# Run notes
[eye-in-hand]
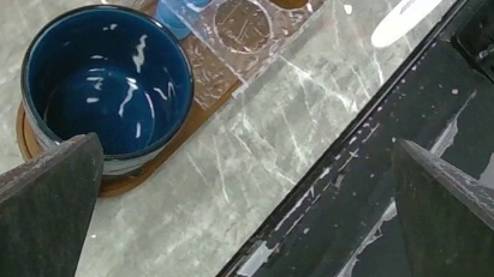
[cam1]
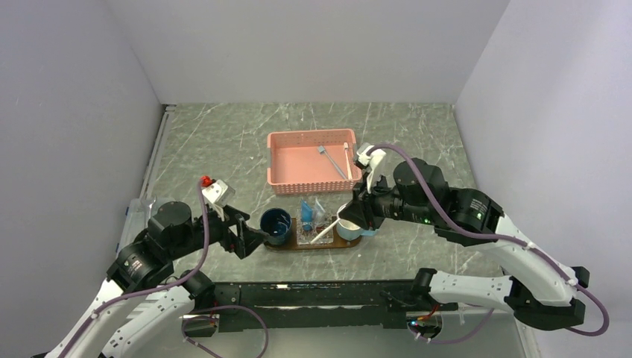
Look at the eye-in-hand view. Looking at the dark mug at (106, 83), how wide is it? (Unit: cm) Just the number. 8.9
